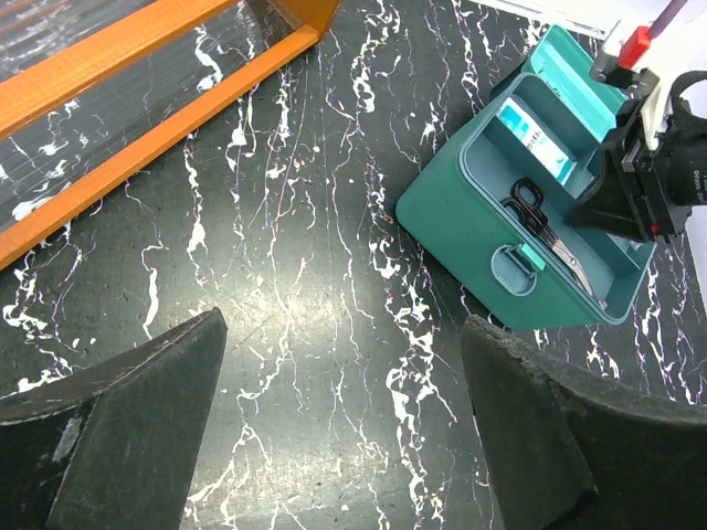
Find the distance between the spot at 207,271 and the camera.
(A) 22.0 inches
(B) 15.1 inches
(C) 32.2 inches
B
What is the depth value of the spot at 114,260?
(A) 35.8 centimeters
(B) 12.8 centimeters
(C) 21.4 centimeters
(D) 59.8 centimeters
A
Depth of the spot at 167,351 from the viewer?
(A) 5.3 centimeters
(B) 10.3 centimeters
B
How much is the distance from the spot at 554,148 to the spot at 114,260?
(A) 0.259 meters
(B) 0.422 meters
B
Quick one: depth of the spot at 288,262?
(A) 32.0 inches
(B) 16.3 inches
B
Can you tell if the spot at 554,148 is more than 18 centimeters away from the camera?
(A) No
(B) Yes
B
